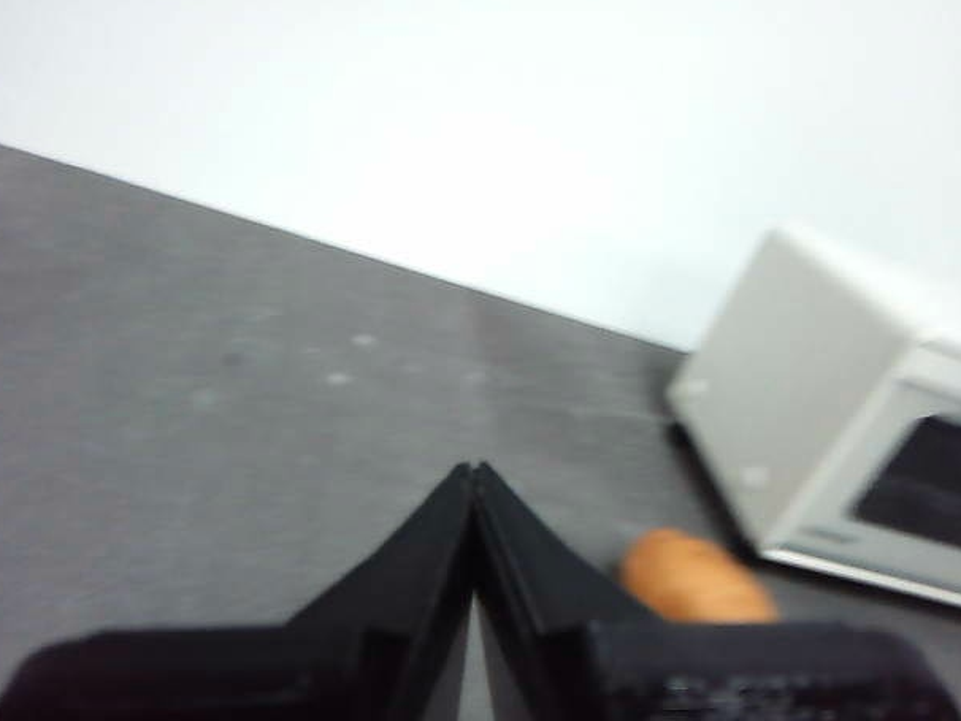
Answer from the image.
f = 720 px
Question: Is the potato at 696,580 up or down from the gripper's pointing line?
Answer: down

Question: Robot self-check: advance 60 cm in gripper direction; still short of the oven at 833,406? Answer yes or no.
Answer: no

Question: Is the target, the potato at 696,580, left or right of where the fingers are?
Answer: right

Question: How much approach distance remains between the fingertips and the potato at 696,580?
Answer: about 22.2 cm

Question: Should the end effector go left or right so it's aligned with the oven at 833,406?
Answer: right

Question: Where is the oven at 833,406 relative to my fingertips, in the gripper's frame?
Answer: right by 22.9 cm, then down by 12.9 cm, then forward by 31.3 cm

